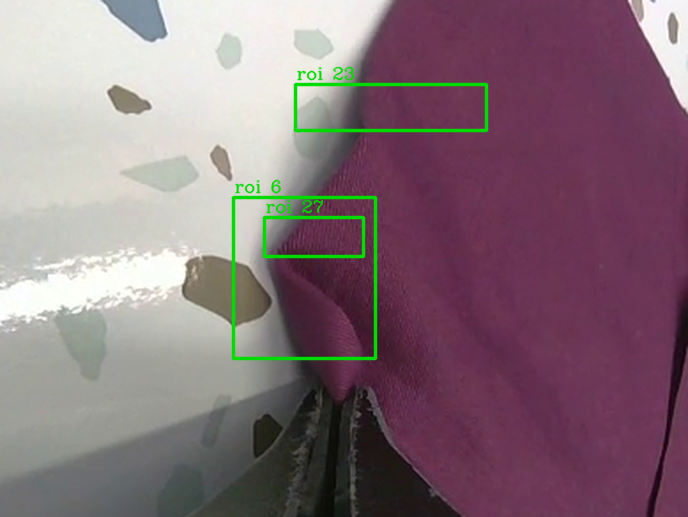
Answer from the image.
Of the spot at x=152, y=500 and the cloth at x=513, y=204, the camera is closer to the spot at x=152, y=500.
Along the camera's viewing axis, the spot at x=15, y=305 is 11 cm out.
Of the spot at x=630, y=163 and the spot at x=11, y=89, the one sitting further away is the spot at x=630, y=163.
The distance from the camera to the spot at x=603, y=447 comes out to 23 cm.
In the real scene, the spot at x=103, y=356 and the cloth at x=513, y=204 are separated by 13 cm, point to point.
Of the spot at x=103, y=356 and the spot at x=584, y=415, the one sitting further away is the spot at x=584, y=415.
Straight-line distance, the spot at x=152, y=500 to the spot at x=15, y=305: 4 cm.
